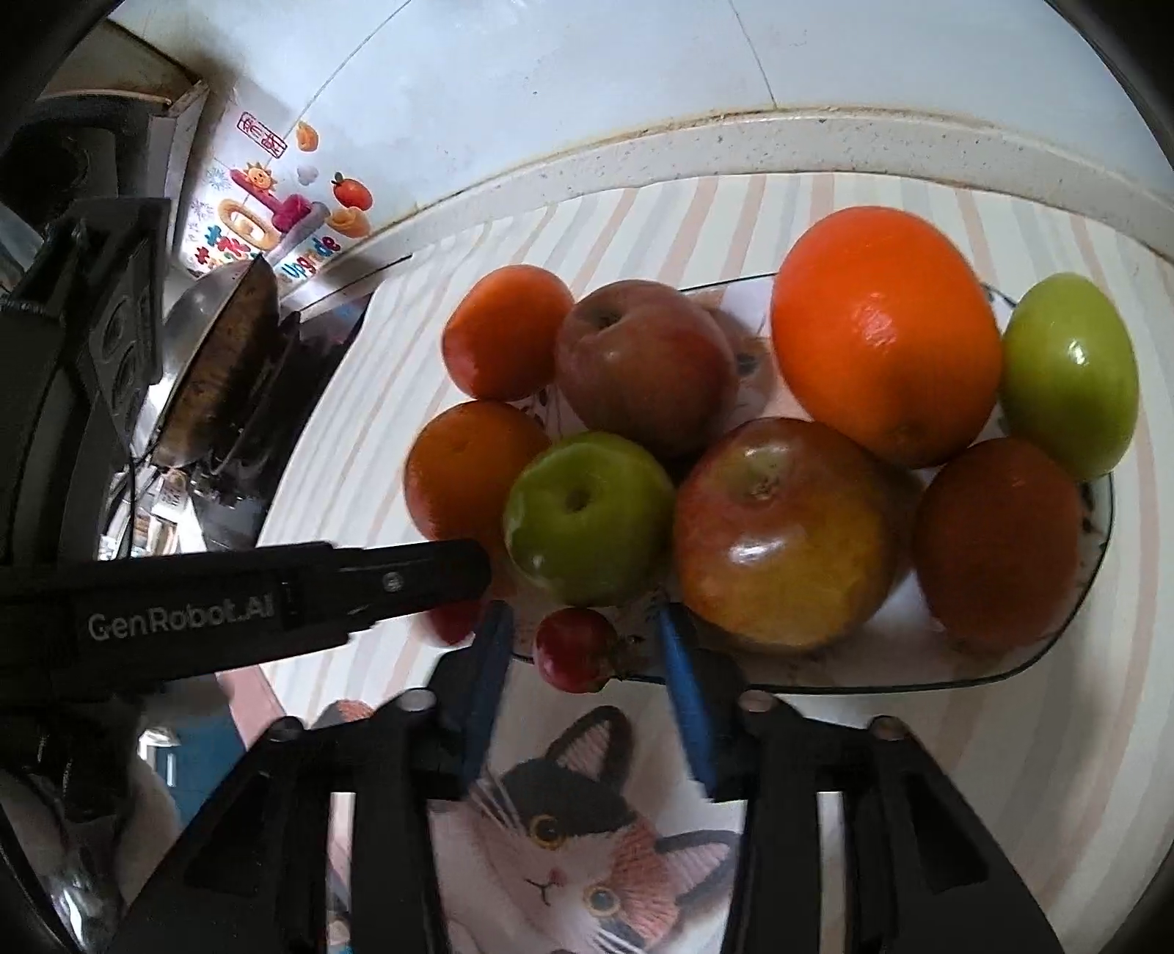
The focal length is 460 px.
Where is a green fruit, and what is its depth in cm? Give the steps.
Position in the image: (588, 511)
Edge pixels: (543, 589), (640, 447)
Size in the image = sqrt((640 - 543)^2 + (589 - 447)^2) = 172 px
Real size ≈ 4.8 cm
Depth = focal length * real size / size in the image = 460 * 4.8 / 172 = 12.8 cm
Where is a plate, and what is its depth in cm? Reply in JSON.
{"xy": [902, 650], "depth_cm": 11.1}
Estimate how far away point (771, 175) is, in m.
0.223
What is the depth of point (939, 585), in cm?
8.3
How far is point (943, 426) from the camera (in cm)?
8.6
